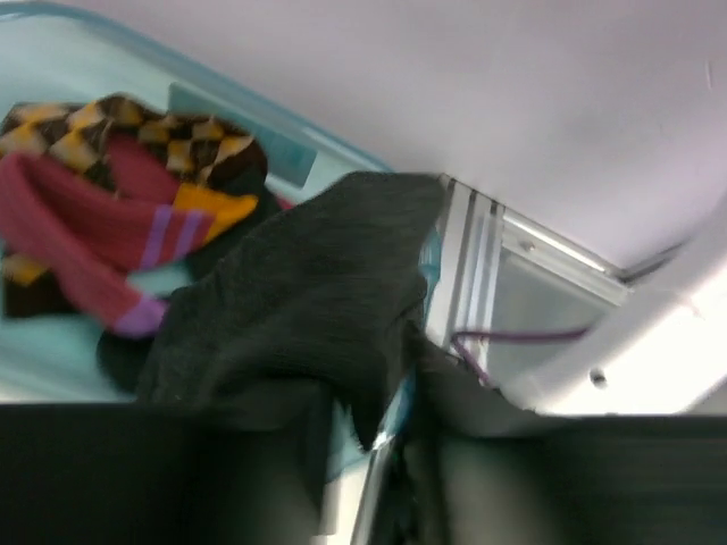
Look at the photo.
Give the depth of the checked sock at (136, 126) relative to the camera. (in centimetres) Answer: 33.8
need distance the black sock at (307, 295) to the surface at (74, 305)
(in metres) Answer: 0.262
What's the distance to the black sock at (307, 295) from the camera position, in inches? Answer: 4.6
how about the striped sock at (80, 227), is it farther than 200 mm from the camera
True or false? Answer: True
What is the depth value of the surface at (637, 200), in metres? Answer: 0.471
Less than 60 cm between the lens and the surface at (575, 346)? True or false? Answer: True
